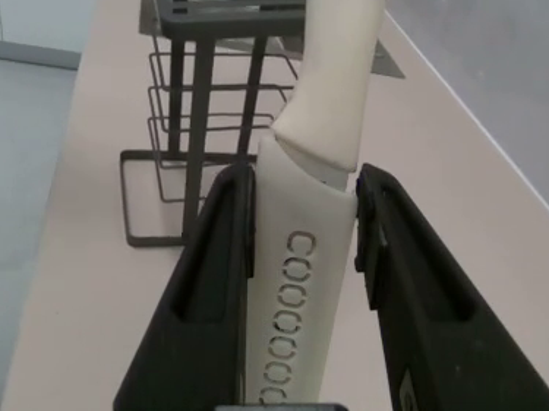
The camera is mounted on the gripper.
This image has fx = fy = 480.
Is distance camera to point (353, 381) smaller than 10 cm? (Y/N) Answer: N
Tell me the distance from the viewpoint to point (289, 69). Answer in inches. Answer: 25.1 in
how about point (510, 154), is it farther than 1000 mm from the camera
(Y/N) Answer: N
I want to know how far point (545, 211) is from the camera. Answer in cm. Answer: 51.5 cm
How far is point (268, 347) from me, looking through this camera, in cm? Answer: 13.0 cm
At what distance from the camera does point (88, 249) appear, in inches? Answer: 14.8 in
